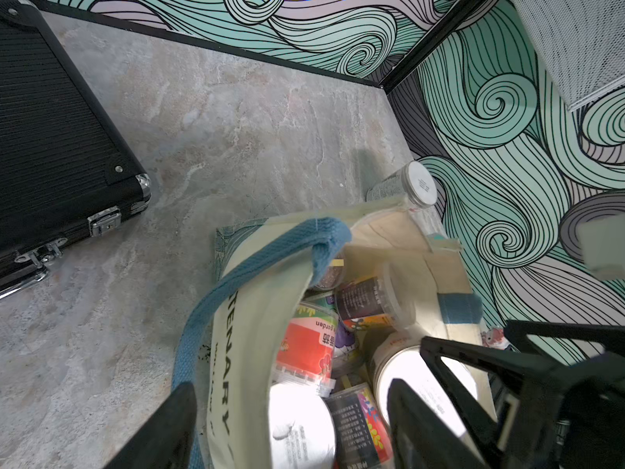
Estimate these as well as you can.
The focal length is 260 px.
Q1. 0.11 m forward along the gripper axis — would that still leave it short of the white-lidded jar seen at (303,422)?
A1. No.

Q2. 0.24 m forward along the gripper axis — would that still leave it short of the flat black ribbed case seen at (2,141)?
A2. No.

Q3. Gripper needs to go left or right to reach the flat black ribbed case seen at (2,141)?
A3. Left.

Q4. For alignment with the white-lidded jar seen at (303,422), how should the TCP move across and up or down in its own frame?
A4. Right 0.010 m, down 0.141 m.

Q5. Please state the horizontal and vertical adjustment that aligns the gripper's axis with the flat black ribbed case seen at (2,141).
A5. Left 0.232 m, up 0.059 m.

